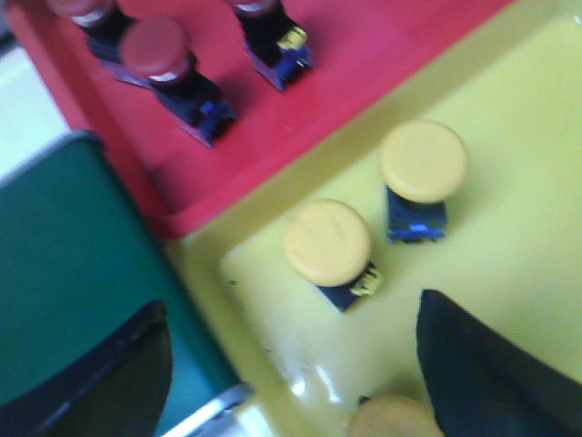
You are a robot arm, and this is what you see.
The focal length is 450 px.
- Would the yellow tray seen at (506, 86) have to move rightward in the picture to reach its centre?
- No.
- If the camera had to face the yellow button seen at (423, 155) squarely, which way would it rotate, right or left?
- Right.
- Suppose a half-photo thumbnail must include the yellow button seen at (423, 155). Which half, left or right, should it show?
- Right.
